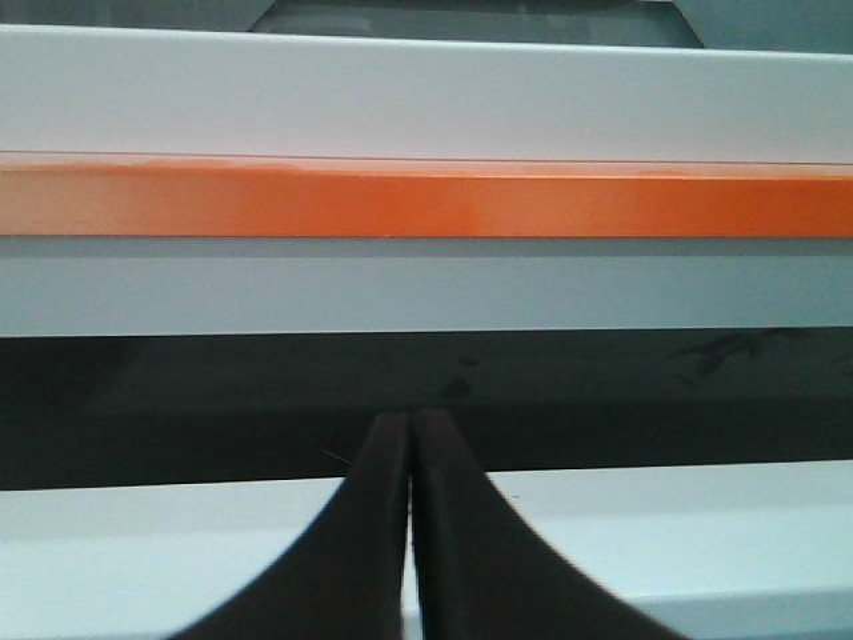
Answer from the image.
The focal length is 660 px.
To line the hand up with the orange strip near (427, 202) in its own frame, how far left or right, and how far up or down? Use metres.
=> 0.006 metres right, 0.023 metres up.
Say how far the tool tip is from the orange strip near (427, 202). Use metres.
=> Roughly 0.099 metres.
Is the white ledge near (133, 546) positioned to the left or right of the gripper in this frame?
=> Left.
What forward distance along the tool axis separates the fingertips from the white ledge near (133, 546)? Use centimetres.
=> 7.9 centimetres forward.
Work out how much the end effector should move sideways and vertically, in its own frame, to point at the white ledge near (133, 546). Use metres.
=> 0.095 metres left, 0.093 metres down.
